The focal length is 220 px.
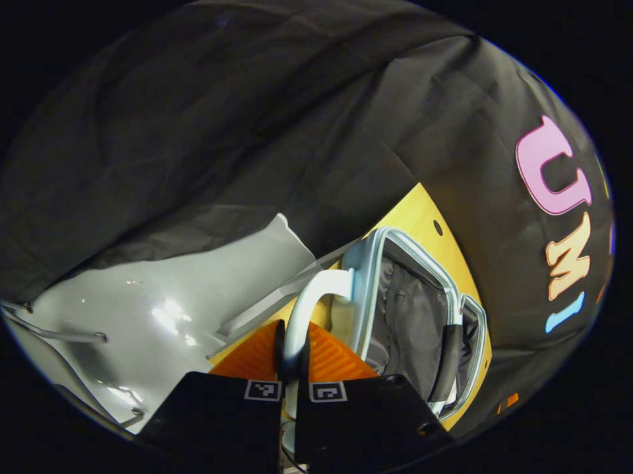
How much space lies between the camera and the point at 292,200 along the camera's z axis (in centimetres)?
100.9

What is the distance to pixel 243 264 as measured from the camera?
1040 millimetres

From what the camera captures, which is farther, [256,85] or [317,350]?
[256,85]

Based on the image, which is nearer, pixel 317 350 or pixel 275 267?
pixel 317 350

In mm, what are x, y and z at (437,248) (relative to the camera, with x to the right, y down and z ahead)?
(317, 32, 487)

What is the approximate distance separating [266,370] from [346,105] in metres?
0.74

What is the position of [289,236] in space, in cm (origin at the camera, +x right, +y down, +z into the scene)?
(-15.9, -0.7, 122.4)

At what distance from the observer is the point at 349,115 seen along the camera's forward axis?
0.59 metres

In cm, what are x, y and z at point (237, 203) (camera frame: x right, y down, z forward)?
(-30.4, -14.7, 76.3)

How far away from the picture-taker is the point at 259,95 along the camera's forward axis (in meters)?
0.34

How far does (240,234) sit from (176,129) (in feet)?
2.39

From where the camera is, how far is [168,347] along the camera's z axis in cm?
65.9

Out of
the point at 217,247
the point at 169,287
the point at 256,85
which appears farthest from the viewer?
the point at 217,247

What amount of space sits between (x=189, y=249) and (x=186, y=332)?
45.8 centimetres

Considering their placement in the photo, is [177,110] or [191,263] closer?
[177,110]

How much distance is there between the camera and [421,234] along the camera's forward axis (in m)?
0.46

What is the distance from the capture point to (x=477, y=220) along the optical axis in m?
0.55

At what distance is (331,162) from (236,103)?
0.49 m

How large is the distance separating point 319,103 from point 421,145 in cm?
34.7

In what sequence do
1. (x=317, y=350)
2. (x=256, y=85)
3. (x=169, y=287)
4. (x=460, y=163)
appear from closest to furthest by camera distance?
(x=317, y=350) < (x=256, y=85) < (x=460, y=163) < (x=169, y=287)

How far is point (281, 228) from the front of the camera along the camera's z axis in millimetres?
1208

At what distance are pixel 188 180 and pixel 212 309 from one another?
0.70 m

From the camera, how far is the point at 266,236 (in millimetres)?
1165
